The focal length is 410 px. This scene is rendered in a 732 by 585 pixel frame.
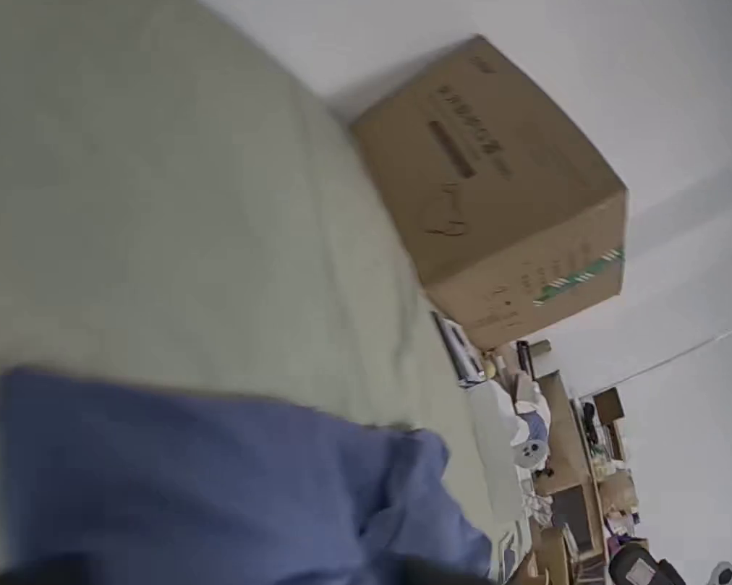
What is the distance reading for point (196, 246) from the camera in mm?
273

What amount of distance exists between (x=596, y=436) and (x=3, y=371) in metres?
2.63

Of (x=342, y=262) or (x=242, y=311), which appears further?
(x=342, y=262)

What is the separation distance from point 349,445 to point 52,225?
25.8cm

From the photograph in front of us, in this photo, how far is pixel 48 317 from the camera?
0.488 ft

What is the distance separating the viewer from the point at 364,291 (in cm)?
52.8

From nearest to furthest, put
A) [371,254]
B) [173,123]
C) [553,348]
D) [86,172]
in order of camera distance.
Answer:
1. [86,172]
2. [173,123]
3. [371,254]
4. [553,348]

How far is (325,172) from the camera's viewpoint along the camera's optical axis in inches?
25.56

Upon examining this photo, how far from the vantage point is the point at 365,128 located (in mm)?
1165

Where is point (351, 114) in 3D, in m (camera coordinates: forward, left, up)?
(1.170, 0.016, 0.526)

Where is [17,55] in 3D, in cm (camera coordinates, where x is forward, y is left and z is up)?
(20.3, 23.5, 20.2)

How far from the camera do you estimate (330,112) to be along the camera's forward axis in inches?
41.52

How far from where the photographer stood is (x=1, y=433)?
0.10 meters

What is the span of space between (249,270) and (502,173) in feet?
2.45

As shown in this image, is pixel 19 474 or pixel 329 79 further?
pixel 329 79

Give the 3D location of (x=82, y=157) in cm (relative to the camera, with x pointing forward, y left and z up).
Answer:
(21.6, 17.3, 9.8)

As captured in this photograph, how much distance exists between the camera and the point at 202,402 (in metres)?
0.20

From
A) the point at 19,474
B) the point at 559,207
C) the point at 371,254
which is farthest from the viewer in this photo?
the point at 559,207

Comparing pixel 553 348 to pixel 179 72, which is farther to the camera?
pixel 553 348

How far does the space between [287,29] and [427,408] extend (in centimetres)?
90.4

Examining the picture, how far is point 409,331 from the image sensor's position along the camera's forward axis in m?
0.62

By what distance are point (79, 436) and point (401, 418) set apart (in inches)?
14.58

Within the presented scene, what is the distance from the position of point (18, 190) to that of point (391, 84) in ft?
3.69
